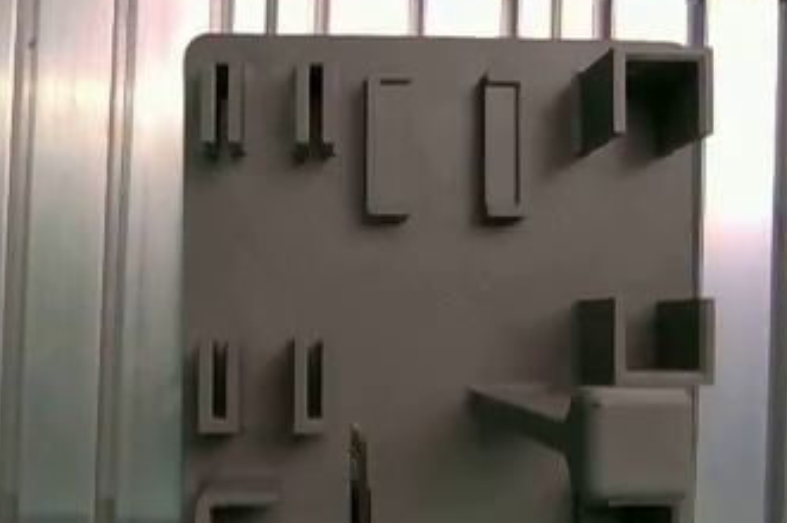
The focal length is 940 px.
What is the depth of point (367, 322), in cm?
37.7
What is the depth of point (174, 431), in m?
0.379
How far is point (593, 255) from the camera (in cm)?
38.0
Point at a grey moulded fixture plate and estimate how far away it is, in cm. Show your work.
Pixel: (443, 231)
Edges: (184, 305), (709, 305)
Apparent size = 709 − 184 = 525 px
Actual size ≈ 19.9 cm
Distance from the camera = focal length × actual size / apparent size = 940 × 19.9 / 525 = 35.6 cm
